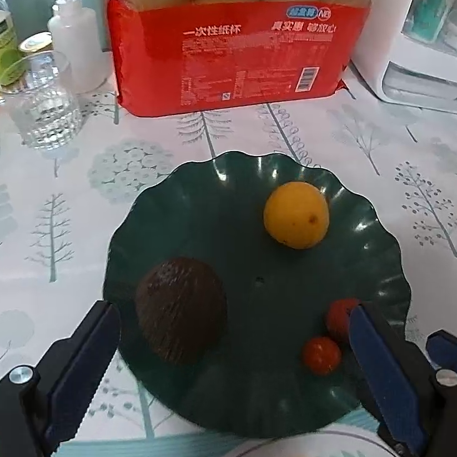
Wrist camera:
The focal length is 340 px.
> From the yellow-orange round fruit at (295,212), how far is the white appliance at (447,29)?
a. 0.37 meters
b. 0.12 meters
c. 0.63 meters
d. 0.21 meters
a.
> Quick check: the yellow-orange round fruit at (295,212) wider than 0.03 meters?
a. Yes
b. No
a.
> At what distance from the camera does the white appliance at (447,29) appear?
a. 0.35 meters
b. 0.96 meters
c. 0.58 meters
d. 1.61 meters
a.
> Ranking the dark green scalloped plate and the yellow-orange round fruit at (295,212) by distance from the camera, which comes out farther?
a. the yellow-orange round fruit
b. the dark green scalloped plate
a.
